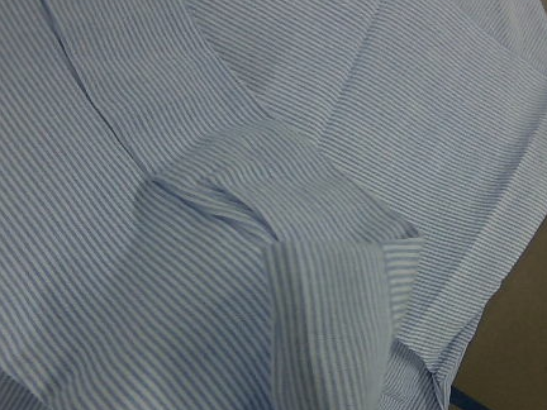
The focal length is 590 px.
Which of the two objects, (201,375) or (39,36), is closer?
(201,375)

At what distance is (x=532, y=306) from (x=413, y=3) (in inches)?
8.70

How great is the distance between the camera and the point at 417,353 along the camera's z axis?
0.341m

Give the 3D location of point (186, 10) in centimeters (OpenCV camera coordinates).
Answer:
(-4.0, -9.1, 28.2)

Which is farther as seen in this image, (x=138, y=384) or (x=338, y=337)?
(x=138, y=384)

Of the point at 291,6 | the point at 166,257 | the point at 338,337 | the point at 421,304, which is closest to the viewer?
the point at 338,337

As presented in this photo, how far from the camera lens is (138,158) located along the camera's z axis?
0.264m

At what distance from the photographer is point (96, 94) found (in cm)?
26.3

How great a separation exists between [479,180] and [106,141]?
0.222 m

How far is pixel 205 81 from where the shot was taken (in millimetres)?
286

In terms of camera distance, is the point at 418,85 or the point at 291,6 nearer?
the point at 291,6

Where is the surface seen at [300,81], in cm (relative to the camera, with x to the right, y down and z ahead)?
(1.4, -6.4, 30.9)

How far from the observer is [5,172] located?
0.242 metres

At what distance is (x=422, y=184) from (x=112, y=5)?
0.192 m

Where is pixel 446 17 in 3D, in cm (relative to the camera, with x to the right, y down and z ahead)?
(10.1, -11.0, 34.6)

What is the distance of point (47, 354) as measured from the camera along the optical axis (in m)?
0.224

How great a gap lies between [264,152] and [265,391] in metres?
0.116

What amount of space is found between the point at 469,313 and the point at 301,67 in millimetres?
177

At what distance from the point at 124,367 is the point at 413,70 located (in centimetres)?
22.7

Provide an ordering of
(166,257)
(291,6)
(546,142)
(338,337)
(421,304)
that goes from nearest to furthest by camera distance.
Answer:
1. (338,337)
2. (166,257)
3. (291,6)
4. (421,304)
5. (546,142)

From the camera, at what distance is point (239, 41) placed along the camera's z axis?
0.294m

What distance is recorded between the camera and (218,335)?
22.2 cm

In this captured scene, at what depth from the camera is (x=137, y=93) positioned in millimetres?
271
